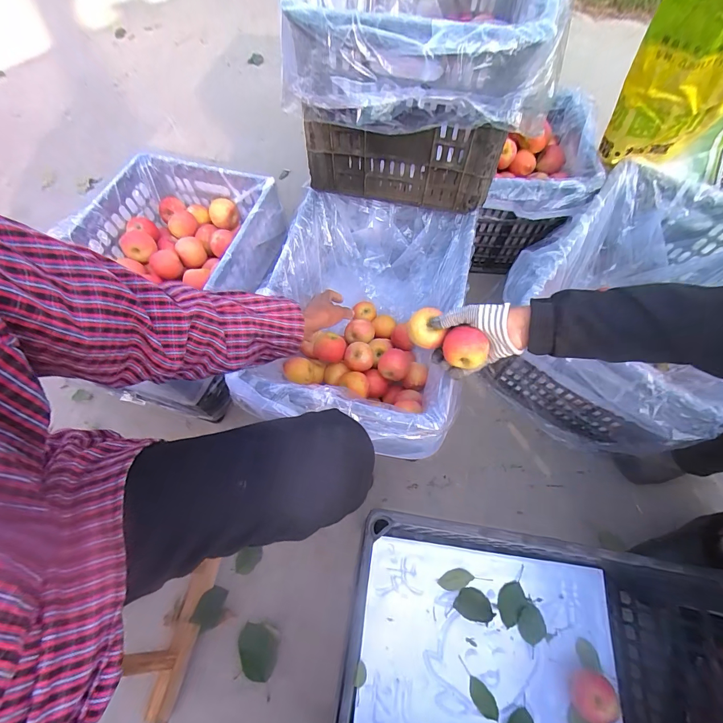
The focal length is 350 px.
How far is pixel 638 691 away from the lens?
57.4 cm

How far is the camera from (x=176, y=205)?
81.0cm

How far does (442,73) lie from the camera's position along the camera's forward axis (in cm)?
42.2

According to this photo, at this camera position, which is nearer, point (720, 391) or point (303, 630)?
point (720, 391)

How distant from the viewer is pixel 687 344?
367mm

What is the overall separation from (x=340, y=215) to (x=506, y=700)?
0.928 metres

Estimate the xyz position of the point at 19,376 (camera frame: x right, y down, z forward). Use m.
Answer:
(-0.219, 0.010, 0.226)

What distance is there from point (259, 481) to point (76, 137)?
5.023 feet

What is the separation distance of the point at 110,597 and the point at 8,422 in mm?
176

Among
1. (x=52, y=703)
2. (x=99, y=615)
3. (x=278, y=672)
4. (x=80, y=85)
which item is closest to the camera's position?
(x=52, y=703)

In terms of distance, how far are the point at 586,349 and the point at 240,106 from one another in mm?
1361

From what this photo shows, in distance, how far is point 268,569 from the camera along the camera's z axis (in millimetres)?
666

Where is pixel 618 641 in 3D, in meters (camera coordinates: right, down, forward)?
(0.446, 0.487, 0.613)

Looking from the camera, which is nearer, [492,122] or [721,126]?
[492,122]

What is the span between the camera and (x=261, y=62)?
1253 millimetres

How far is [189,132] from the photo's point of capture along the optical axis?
1229 mm

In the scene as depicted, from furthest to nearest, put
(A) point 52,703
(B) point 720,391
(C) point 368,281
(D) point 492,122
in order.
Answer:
(C) point 368,281
(B) point 720,391
(D) point 492,122
(A) point 52,703

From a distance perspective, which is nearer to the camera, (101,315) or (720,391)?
(101,315)

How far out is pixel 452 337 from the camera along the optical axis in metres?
0.496

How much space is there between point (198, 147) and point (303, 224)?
773 millimetres

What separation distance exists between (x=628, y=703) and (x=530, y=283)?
70.8cm

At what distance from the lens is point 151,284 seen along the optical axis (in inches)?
14.19

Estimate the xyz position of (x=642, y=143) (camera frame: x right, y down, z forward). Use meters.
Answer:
(0.508, -0.395, 0.638)
